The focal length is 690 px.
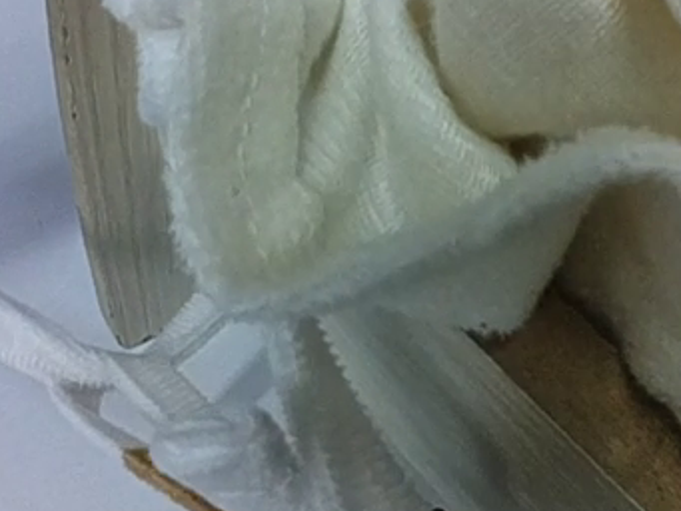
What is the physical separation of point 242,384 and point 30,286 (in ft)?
0.261

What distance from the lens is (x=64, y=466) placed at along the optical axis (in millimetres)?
177

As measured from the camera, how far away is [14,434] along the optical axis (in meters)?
0.180

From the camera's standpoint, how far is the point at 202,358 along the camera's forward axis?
209 millimetres

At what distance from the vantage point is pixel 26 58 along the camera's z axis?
0.963 ft

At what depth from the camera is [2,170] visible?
24.5cm

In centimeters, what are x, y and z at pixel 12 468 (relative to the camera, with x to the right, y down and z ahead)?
(-9.2, 6.1, 17.3)

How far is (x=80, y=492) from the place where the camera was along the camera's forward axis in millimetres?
173

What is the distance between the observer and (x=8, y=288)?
21.2 centimetres

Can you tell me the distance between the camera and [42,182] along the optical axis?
0.803 feet

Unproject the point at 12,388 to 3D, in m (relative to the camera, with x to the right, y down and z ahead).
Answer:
(-0.099, 0.041, 0.189)

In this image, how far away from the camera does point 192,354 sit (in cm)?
20.5

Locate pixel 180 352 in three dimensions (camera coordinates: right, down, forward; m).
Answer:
(-0.049, 0.030, 0.207)
